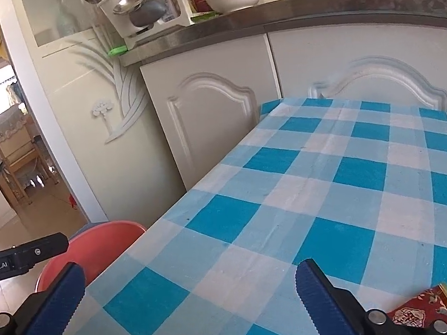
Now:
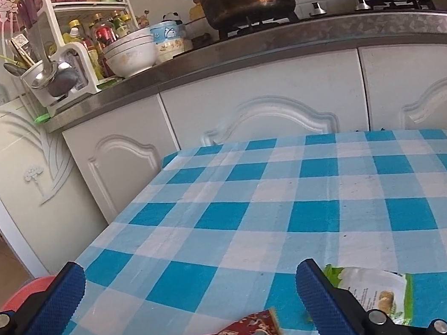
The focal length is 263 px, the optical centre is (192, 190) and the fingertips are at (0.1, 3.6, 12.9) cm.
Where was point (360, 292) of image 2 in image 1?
out of view
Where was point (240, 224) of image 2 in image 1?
[385, 186]
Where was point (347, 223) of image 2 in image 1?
out of view
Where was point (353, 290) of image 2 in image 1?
out of view
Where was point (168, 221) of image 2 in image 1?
[296, 170]
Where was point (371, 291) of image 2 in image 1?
out of view
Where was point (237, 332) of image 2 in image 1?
[423, 310]
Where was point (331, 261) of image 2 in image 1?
out of view
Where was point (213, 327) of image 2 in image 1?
[386, 303]
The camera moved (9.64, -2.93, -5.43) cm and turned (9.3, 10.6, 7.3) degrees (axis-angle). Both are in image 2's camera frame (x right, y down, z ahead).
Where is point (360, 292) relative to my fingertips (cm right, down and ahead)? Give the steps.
In image 1: out of view, so can't triangulate
Depth ~ 14.5 cm
Right of the camera ~ 11.6 cm
Down from the camera ~ 7.1 cm
Offset = (right, down, depth) - fingertips = (11.6, 7.1, 14.5) - (0.1, 3.6, 12.9) = (11.5, 3.5, 1.6) cm
Is that point where the fingertips would close? no
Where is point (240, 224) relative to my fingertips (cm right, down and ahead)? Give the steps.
In image 1: (385, 186)
Lens distortion: too large to triangulate
Depth ~ 29.8 cm
Right of the camera ~ 5.6 cm
Down from the camera ~ 4.0 cm
Offset = (right, down, depth) - fingertips = (5.6, 4.0, 29.8) - (0.1, 3.6, 12.9) = (5.5, 0.4, 16.9) cm
Is that point where the fingertips would close? no
